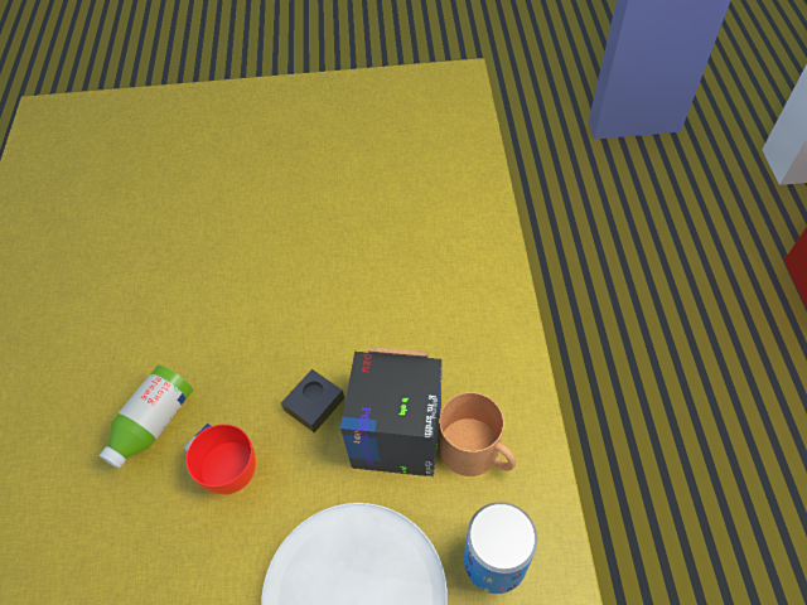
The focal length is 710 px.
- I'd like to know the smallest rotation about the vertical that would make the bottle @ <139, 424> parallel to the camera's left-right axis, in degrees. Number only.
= 62
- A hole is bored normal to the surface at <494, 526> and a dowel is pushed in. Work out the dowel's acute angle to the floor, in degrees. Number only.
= 90
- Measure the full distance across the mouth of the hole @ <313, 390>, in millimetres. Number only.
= 27
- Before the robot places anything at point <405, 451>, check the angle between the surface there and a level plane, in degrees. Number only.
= 90
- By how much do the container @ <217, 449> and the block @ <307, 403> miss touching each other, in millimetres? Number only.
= 63
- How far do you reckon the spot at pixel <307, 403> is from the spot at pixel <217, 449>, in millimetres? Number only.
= 130
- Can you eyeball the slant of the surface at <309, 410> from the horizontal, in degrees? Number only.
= 0
